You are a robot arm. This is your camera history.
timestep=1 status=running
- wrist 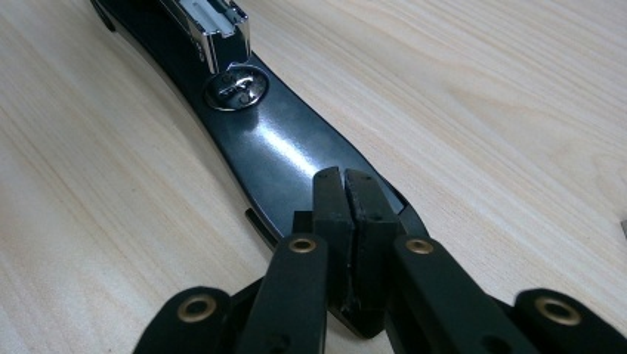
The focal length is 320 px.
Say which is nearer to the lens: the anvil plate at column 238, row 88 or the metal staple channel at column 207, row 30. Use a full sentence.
Of the metal staple channel at column 207, row 30 and the anvil plate at column 238, row 88, the one nearer the lens is the metal staple channel.
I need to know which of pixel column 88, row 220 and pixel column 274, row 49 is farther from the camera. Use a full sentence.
Between pixel column 88, row 220 and pixel column 274, row 49, the object deeper in the scene is pixel column 274, row 49.
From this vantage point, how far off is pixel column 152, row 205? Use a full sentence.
The scene depth at pixel column 152, row 205 is 12.6 cm.
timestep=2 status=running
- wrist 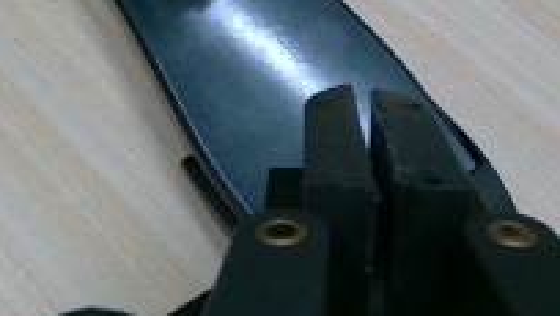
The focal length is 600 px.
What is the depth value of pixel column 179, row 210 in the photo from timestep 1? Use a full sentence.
Along the camera's viewing axis, pixel column 179, row 210 in the photo from timestep 1 is 12.6 cm out.
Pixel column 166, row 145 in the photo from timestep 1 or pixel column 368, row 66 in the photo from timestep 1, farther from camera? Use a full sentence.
Seen from the camera, of pixel column 166, row 145 in the photo from timestep 1 and pixel column 368, row 66 in the photo from timestep 1 the further one is pixel column 368, row 66 in the photo from timestep 1.
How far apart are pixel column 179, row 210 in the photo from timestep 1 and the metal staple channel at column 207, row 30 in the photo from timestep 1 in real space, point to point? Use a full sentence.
The straight-line distance between pixel column 179, row 210 in the photo from timestep 1 and the metal staple channel at column 207, row 30 in the photo from timestep 1 is 6.8 cm.
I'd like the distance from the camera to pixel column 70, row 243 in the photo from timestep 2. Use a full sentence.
Looking through the camera, pixel column 70, row 243 in the photo from timestep 2 is about 12.2 cm away.
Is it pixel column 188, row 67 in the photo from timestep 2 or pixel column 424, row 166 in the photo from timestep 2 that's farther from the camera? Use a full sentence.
Checking pixel column 188, row 67 in the photo from timestep 2 against pixel column 424, row 166 in the photo from timestep 2, the farther from the camera turns out to be pixel column 188, row 67 in the photo from timestep 2.
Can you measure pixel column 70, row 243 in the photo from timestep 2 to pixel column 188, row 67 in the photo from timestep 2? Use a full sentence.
The Euclidean distance from pixel column 70, row 243 in the photo from timestep 2 to pixel column 188, row 67 in the photo from timestep 2 measures 4.2 cm.
